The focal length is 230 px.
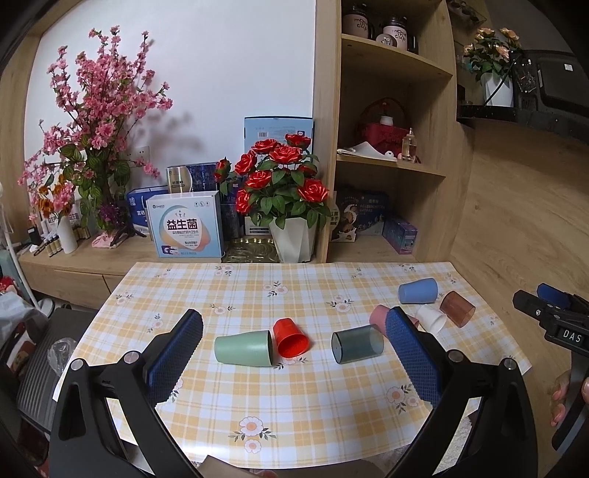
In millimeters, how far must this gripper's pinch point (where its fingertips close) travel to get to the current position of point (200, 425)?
342

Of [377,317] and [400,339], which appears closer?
[400,339]

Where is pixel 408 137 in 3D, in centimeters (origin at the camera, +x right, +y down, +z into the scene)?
(39.8, -37.1, 65.1)

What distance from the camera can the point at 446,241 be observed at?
74.5cm

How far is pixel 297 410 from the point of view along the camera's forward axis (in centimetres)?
31.6

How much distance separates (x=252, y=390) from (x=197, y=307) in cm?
27.7

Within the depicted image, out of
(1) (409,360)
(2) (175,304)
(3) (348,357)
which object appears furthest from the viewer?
(2) (175,304)

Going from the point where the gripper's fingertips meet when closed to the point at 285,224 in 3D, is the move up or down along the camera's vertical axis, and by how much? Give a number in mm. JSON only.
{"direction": "up", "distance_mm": 95}

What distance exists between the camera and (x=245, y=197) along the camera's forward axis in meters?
0.627

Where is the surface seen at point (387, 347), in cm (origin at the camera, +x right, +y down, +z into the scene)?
(21.0, 23.1, 44.1)

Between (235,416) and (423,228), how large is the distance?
0.866m

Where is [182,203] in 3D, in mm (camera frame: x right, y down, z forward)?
(-384, -142, 710)

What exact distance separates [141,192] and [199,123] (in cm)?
41.5

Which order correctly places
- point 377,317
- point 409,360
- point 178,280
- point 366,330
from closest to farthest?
point 409,360
point 366,330
point 377,317
point 178,280

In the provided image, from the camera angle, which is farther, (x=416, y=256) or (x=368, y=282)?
(x=416, y=256)

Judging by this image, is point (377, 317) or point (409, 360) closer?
point (409, 360)

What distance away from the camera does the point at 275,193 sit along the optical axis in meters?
0.582

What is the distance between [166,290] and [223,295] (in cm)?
18.2

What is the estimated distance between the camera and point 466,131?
21.63 inches

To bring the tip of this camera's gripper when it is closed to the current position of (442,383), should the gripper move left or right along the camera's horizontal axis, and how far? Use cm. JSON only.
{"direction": "right", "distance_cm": 5.4}

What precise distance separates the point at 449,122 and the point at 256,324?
86.9 cm

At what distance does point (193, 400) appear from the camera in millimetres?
310

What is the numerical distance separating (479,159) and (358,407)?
0.845 m

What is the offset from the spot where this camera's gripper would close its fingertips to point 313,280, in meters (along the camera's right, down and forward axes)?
(0.061, 0.073, 0.541)

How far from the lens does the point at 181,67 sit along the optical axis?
696 millimetres

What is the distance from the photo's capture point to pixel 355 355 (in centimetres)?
38.6

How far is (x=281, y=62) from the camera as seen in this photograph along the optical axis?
0.737m
